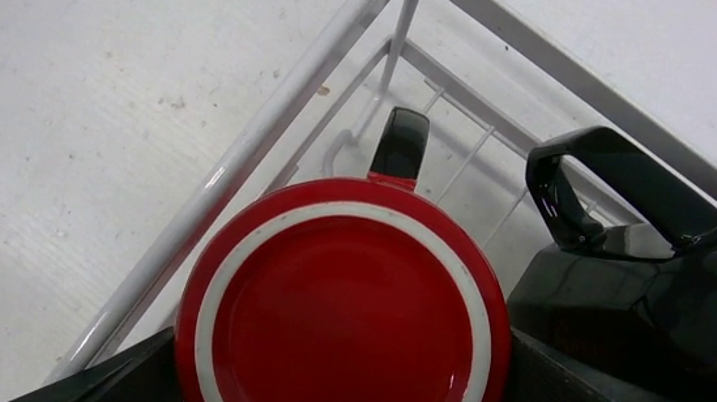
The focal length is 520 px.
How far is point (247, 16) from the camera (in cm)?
24.8
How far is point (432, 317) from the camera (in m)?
0.12
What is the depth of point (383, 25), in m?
0.25
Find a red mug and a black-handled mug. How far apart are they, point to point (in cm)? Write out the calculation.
Red mug: at (345, 341), depth ≈ 12.0 cm
Black-handled mug: at (669, 204), depth ≈ 13.3 cm
Offset across the image ≈ 9.1 cm
Depth offset = 13.3 - 12.0 = 1.3 cm
Total distance = √(offset across the image² + depth offset²) = √(9.1² + 1.3²) = 9.2 cm
